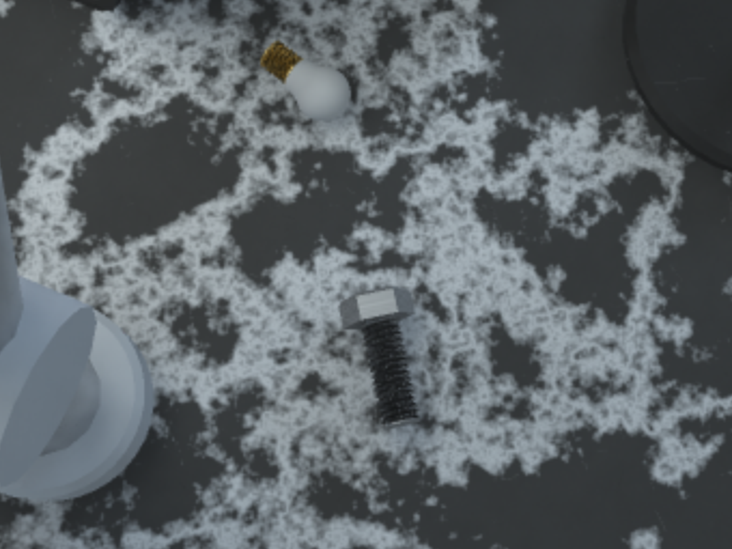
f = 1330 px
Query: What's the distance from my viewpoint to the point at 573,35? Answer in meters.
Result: 0.701 m
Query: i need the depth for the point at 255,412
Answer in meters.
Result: 0.662 m
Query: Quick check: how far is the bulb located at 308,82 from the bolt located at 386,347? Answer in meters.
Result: 0.139 m
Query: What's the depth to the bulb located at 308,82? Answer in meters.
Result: 0.669 m
